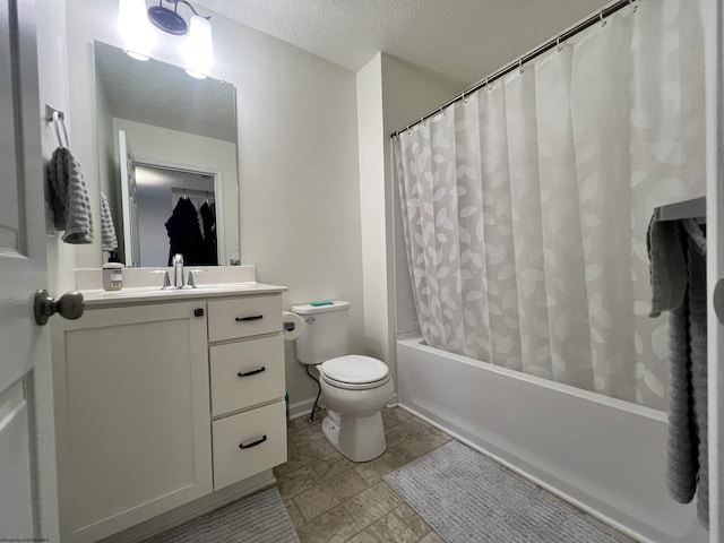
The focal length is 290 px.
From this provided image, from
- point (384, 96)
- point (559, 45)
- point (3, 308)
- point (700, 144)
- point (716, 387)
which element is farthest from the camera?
point (384, 96)

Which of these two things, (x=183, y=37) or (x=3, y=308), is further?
(x=183, y=37)

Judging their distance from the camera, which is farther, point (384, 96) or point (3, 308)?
point (384, 96)

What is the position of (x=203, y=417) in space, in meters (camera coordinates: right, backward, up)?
(-0.58, -1.07, -0.54)

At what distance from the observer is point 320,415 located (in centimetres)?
183

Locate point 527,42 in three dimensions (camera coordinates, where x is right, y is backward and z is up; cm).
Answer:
(106, -187, 147)

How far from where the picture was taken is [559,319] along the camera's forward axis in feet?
3.89

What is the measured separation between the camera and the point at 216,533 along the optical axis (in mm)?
1057

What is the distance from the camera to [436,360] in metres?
1.66

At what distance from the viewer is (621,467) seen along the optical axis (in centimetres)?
101

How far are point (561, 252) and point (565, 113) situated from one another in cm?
55

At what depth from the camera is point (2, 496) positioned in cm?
36

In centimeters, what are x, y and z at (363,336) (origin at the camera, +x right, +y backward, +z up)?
(1, -210, -47)

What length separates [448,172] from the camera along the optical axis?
1624 mm

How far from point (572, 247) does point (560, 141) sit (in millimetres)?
420

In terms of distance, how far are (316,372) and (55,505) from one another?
137cm

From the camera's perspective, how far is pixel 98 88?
131cm

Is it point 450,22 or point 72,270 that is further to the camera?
point 450,22

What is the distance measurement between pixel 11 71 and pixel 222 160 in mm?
1211

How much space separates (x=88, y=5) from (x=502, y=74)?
1872mm

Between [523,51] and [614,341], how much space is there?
1.95 metres

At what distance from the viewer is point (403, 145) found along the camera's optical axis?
186 centimetres

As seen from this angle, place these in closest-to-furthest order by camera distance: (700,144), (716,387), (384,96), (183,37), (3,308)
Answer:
(716,387) → (3,308) → (700,144) → (183,37) → (384,96)
